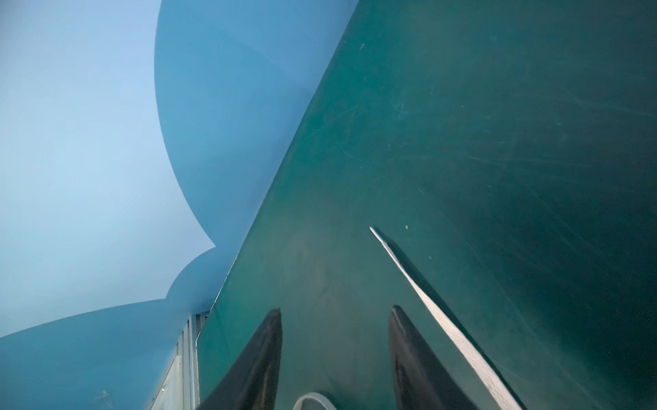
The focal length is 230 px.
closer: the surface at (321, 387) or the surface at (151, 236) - the surface at (321, 387)
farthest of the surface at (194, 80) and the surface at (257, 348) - the surface at (194, 80)
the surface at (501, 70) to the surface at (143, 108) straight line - 400 mm
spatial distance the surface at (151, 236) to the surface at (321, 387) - 353 mm
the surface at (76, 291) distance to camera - 362 mm
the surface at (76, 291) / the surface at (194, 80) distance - 363 mm
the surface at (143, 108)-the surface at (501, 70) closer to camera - the surface at (501, 70)
